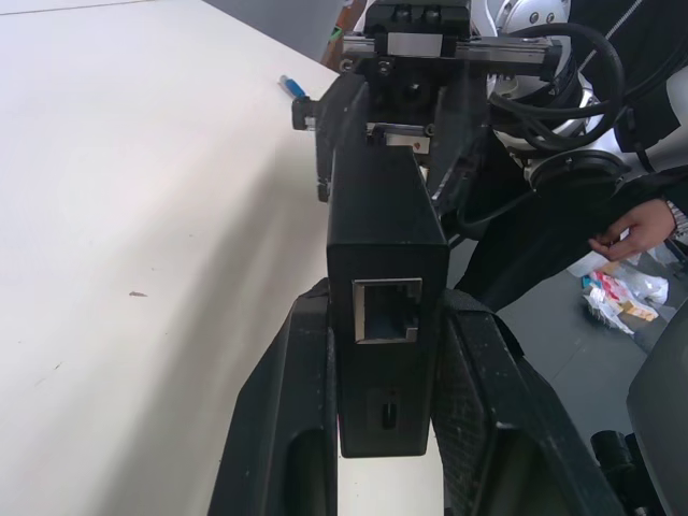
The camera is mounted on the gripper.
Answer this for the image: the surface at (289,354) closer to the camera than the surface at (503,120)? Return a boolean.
true

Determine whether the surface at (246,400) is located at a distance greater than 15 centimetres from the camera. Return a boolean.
false

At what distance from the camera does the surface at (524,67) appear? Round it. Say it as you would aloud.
sixteen centimetres

